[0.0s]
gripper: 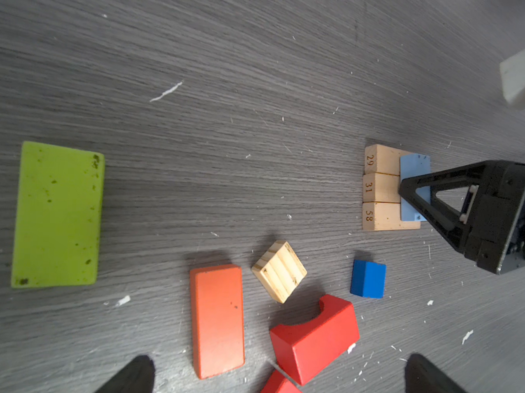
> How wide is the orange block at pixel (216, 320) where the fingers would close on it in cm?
3.1cm
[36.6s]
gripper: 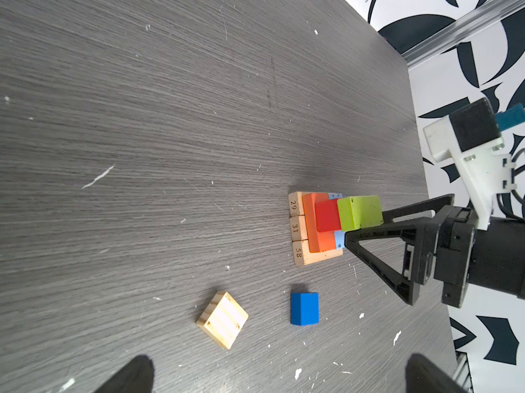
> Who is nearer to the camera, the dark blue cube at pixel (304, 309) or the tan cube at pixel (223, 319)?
The tan cube
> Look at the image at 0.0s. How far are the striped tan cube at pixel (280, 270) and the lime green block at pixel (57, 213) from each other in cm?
12.6cm
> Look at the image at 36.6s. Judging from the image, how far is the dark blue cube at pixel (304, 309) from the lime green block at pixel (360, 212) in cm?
10.6cm
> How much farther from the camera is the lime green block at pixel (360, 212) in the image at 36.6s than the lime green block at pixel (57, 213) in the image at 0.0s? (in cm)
13.0cm
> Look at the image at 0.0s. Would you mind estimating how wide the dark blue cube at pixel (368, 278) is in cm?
3.2cm
